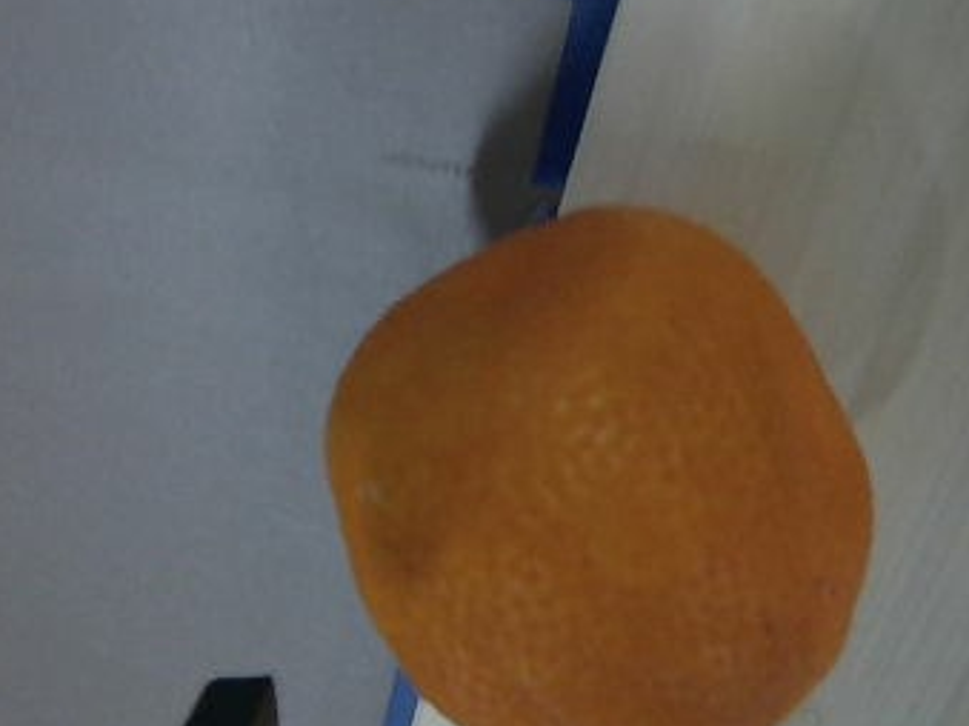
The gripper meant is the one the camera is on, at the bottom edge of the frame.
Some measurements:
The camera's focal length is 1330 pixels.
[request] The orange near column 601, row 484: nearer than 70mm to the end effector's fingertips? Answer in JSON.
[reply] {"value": true}
